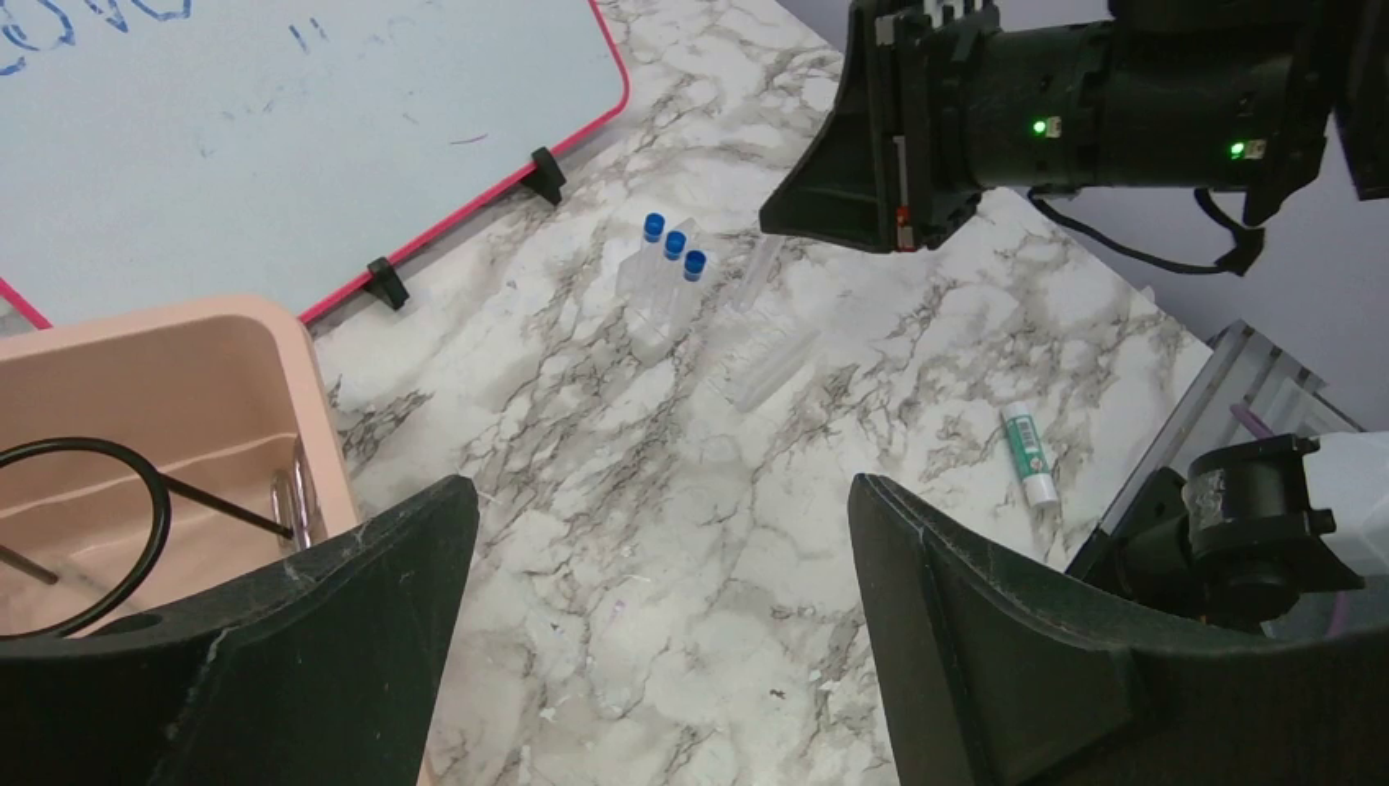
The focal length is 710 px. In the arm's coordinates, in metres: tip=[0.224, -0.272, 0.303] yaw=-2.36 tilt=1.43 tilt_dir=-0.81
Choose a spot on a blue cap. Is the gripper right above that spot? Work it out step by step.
Blue cap: pixel (652, 228)
Where the gripper would land: (579, 705)
Error right in the picture ≈ 0.017 m
Error up in the picture ≈ 0.272 m
Picture right, in the arm's axes = (cos(yaw), sin(yaw)) = (cos(-2.36), sin(-2.36)) = (-0.710, -0.704)
Picture up, in the arm's axes = (-sin(yaw), cos(yaw)) = (0.704, -0.710)
Move = error right × picture right + error up × picture up = 0.017 × (-0.710, -0.704) + 0.272 × (0.704, -0.710) = (0.179, -0.205) m
New position = tip + move = (0.224, -0.272) + (0.179, -0.205) = (0.403, -0.477) m
Distance to move = √(0.179² + (-0.205)²) = 0.272 m
Lined up (within 0.02 m)? 0.272 ≥ 0.02, so no
